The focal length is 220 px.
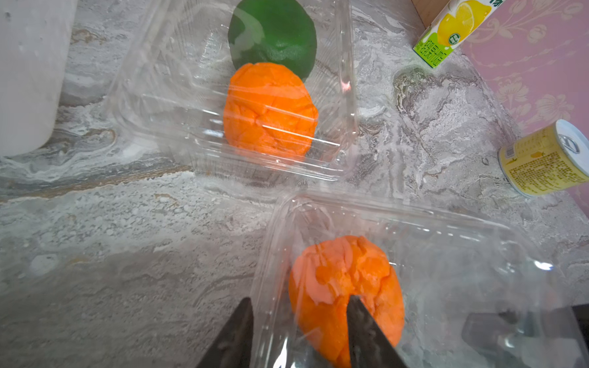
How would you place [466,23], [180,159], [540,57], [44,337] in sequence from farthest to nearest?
1. [540,57]
2. [466,23]
3. [180,159]
4. [44,337]

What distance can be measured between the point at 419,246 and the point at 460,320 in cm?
6.5

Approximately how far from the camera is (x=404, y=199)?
219 mm

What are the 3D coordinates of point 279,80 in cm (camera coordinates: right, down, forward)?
(-0.9, -6.1, 14.0)

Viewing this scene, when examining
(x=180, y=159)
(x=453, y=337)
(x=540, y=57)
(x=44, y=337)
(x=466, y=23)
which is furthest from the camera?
(x=540, y=57)

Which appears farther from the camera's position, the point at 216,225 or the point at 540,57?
the point at 540,57

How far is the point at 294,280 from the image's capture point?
5.01 inches

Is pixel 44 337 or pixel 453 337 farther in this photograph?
pixel 453 337

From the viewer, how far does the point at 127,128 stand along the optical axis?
0.519 feet

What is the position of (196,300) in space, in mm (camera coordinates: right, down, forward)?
(-59, 66, 137)

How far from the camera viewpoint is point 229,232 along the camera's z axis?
6.14 inches

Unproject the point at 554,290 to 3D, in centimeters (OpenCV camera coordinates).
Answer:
(29.5, 11.3, 24.4)

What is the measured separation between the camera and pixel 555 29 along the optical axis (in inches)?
13.33

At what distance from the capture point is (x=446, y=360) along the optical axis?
174mm

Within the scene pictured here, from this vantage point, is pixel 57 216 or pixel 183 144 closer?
pixel 57 216

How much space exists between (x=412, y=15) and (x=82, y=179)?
0.485 m

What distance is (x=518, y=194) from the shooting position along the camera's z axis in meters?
0.287

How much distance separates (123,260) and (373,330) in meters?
0.139

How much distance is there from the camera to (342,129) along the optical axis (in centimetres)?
22.4

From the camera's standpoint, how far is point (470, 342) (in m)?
0.187

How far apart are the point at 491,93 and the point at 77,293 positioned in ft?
1.804

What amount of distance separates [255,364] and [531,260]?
318 mm

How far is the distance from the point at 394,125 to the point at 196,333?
25.6cm
